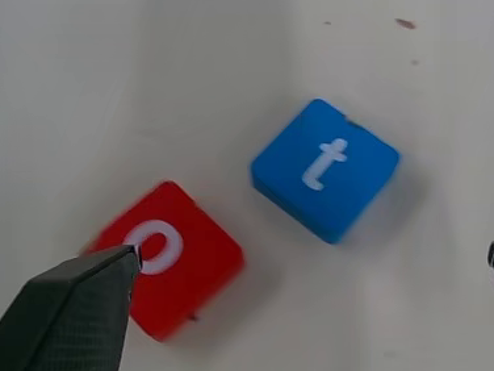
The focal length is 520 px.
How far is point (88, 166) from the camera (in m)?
0.166
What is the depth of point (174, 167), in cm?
16.6
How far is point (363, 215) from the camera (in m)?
0.167
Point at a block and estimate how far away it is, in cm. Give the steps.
Position in the image: (327, 166)
Opposite edges: (280, 134), (369, 202)
Span in pixels = √((369 − 280)² + (202 − 134)²) = 112 px
Physical span ≈ 3.4 cm
Depth = focal length × physical span ÷ span in pixels = 520 × 3.4 ÷ 112 = 15.8 cm
